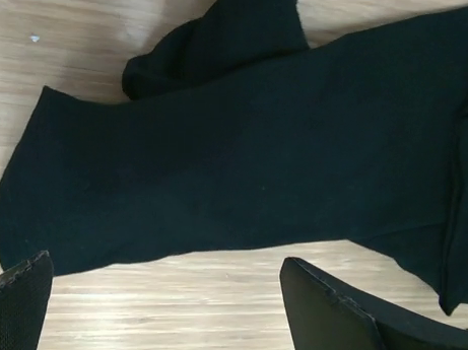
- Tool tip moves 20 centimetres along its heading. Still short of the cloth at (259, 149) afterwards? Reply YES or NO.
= NO
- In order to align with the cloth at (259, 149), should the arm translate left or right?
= right
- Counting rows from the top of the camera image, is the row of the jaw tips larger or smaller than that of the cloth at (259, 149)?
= larger
